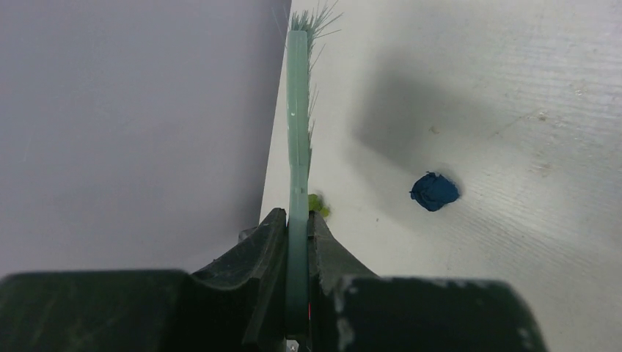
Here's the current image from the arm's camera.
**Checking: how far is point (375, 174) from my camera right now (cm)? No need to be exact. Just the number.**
30

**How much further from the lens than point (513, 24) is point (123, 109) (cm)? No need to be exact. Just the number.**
15

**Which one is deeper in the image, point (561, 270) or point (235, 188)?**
point (235, 188)

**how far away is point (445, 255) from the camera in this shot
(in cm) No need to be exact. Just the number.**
25

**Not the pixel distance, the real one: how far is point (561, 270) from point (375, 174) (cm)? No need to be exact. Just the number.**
15

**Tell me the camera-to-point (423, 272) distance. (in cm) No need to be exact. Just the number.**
27

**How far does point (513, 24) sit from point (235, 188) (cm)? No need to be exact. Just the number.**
39

